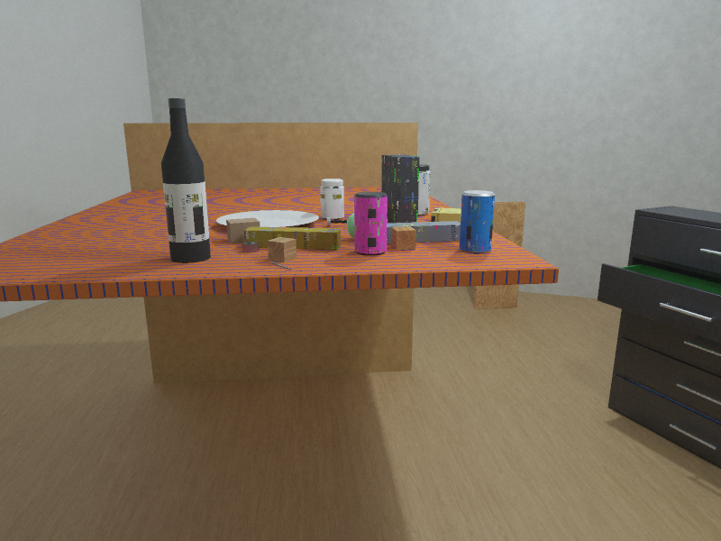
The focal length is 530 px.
The jar at column 332, row 199 and the plate at column 273, row 217 are 0.17 meters apart.
Of the two, the plate at column 273, row 217 and the cube at column 281, row 249, the farther is the plate.
Of the jar at column 332, row 199 and the point at column 103, row 383, the lower depth value goes to the jar at column 332, row 199.
